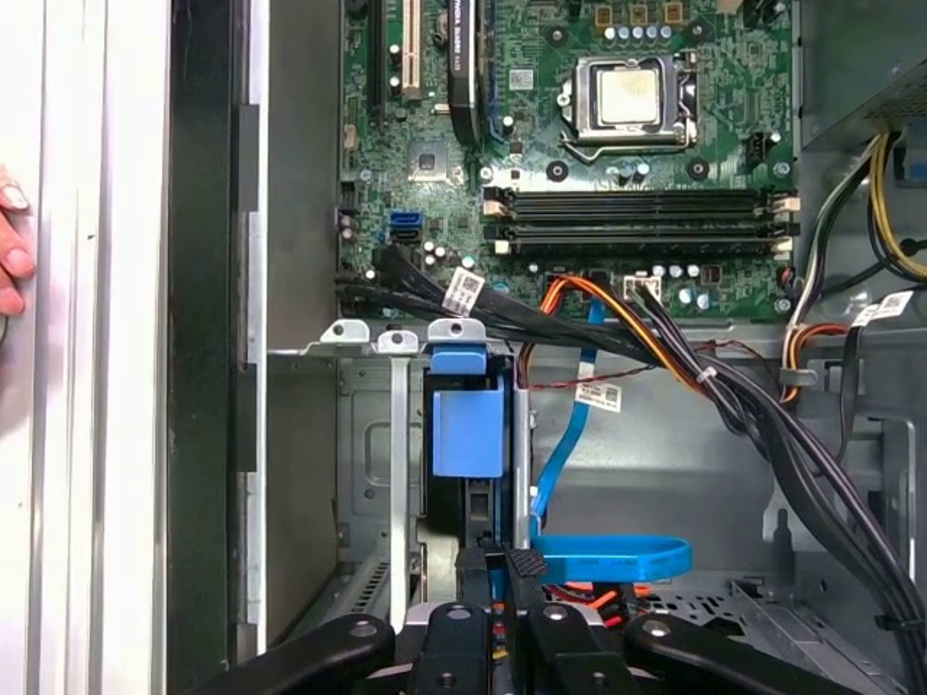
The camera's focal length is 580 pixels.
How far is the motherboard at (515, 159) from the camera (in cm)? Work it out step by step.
Actual span ≈ 24.8 cm
Endpoints: (341, 159), (793, 159)
Apparent span = 793 − 341 = 452 px
Distance = focal length × actual span ÷ apparent span = 580 × 24.8 ÷ 452 = 31.8 cm
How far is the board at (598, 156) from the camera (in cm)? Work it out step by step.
Actual span ≈ 24.6 cm
Endpoints: (344, 151), (791, 161)
Apparent span = √((791 − 344)² + (161 − 151)²) = 447 px
Distance = focal length × actual span ÷ apparent span = 580 × 24.6 ÷ 447 = 31.9 cm
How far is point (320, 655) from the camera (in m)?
0.094
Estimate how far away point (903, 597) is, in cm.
19.0
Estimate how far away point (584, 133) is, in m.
0.311
